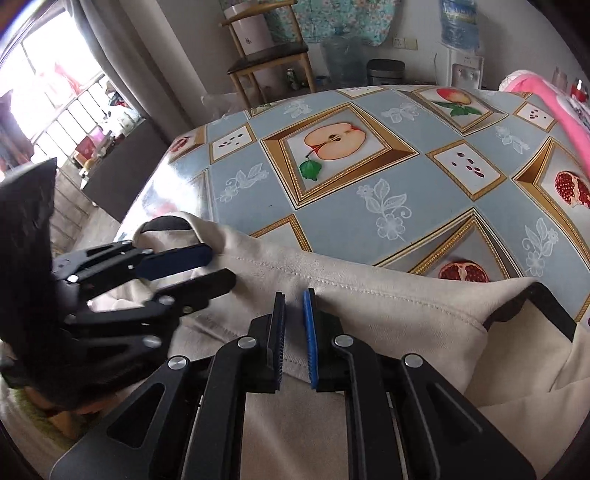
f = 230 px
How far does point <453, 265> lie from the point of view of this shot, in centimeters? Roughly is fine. I'd estimate 13 cm.
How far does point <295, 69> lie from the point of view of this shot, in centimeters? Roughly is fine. I'd estimate 127 cm.
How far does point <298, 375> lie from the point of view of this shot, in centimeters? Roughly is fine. I'd estimate 10 cm.
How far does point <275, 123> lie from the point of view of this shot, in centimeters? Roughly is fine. I'd estimate 28 cm.
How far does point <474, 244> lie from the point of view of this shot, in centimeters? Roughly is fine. I'd estimate 13 cm.
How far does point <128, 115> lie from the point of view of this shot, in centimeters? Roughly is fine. I'd estimate 90 cm.
